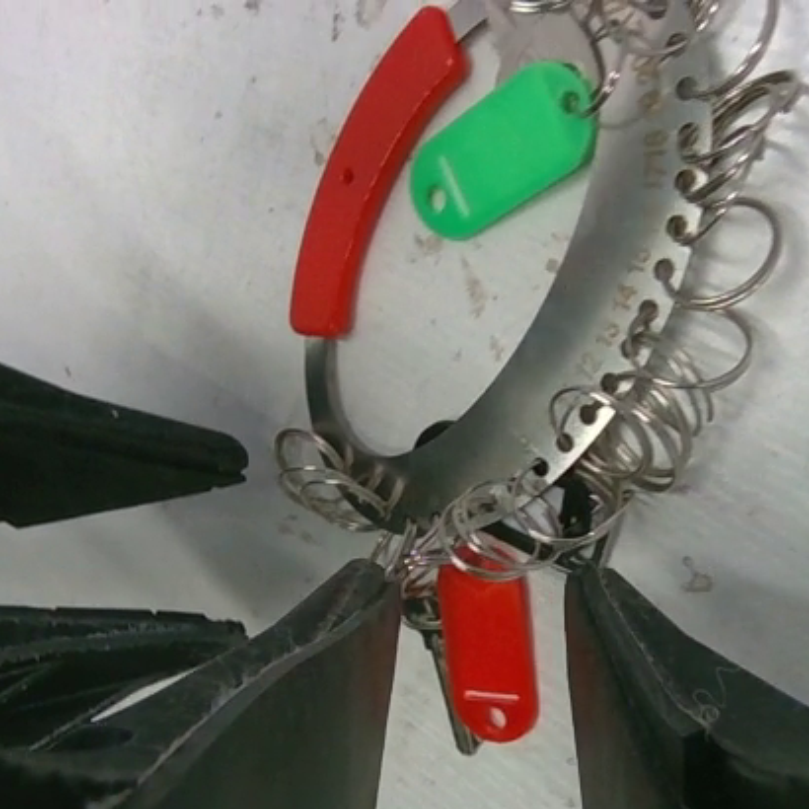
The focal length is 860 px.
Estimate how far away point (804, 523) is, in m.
0.161
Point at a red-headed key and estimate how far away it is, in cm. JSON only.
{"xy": [486, 636], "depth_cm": 20.1}
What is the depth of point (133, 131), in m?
0.246
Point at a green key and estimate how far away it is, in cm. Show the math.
Location: (510, 148)
Edges: (471, 108), (537, 195)
Apparent span = √((537 − 471)² + (195 − 108)²) = 109 px
True span ≈ 2.3 cm
Depth = focal length × true span / apparent span = 860 × 2.3 / 109 = 18.1 cm
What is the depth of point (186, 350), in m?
0.249
